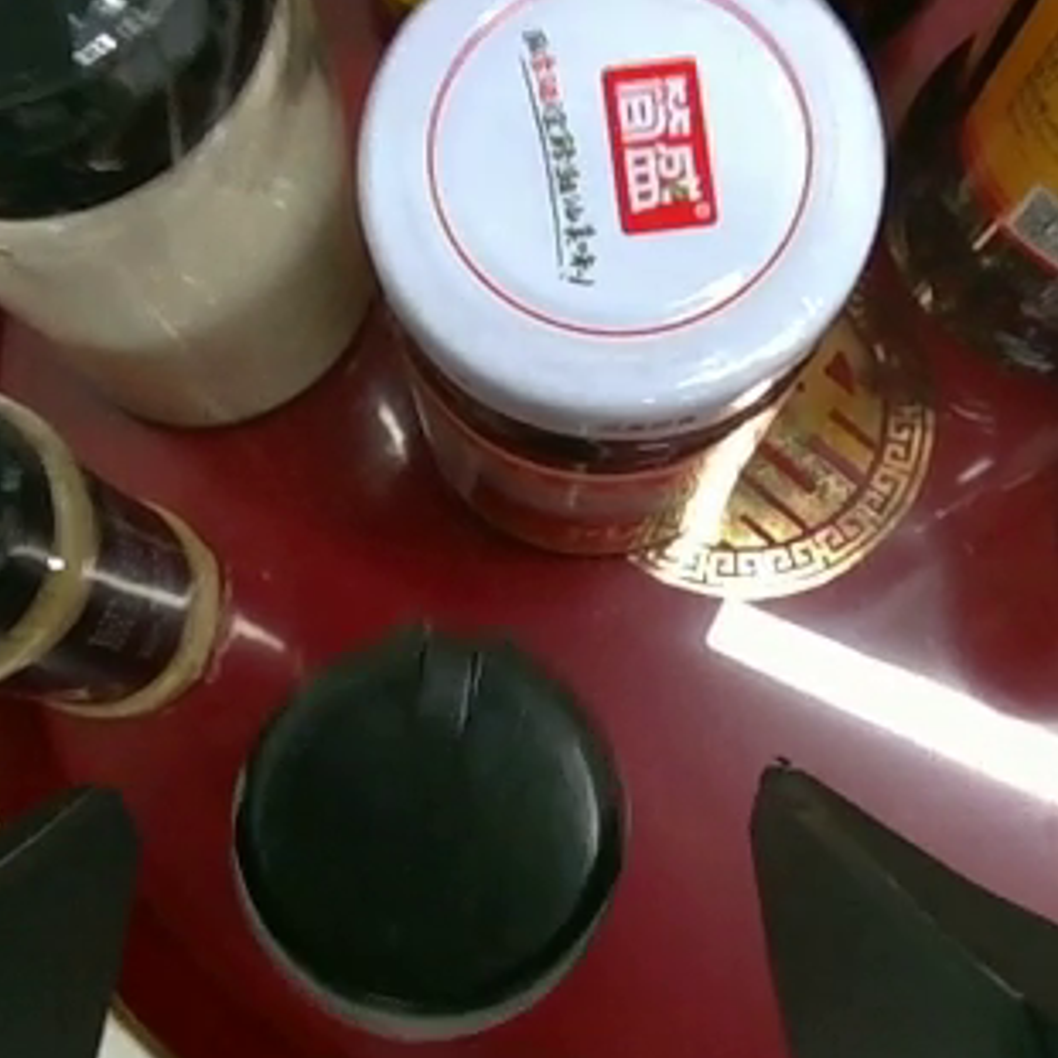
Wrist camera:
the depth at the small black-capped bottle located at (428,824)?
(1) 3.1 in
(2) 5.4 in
2
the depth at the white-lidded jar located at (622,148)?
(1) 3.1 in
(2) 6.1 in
2
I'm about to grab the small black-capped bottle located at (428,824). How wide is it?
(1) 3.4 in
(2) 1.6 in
2
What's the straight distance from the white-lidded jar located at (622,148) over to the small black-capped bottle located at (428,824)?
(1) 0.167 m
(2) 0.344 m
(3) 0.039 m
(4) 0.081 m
4
